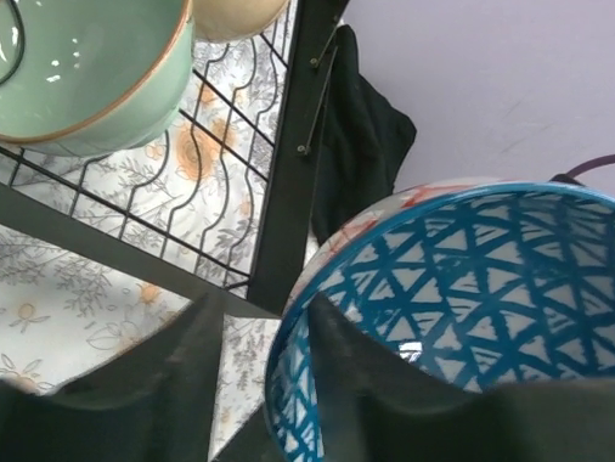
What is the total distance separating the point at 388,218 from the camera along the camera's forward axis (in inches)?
4.84

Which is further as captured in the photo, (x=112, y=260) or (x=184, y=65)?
(x=112, y=260)

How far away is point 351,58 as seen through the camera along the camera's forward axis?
579 millimetres

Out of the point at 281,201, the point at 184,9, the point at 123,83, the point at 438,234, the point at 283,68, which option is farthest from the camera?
the point at 283,68

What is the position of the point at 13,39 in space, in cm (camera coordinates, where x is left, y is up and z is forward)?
(14.9, 9.7, 23.1)

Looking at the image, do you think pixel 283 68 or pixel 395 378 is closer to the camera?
pixel 395 378

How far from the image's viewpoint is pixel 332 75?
0.574m

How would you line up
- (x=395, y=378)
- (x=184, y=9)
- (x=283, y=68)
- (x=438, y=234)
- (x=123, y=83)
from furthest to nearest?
(x=283, y=68)
(x=123, y=83)
(x=184, y=9)
(x=438, y=234)
(x=395, y=378)

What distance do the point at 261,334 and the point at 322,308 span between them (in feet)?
1.107

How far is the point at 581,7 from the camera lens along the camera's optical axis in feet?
1.931

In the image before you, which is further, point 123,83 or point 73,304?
point 73,304

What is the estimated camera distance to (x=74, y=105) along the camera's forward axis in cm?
23.5

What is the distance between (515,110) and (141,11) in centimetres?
55.3

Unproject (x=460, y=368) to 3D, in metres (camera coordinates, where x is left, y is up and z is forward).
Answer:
(-0.057, -0.052, 0.183)

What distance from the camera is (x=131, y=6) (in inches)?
9.08

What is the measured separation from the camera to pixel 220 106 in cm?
41.0

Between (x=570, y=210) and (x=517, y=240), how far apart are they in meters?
0.024

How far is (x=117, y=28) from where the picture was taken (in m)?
0.236

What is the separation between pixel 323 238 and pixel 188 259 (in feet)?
0.706

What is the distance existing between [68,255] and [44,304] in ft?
0.104

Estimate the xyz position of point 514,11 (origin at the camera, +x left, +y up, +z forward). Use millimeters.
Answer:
(-257, 273, 617)

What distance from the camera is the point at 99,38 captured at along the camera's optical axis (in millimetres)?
239

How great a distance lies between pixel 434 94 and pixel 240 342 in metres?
0.460
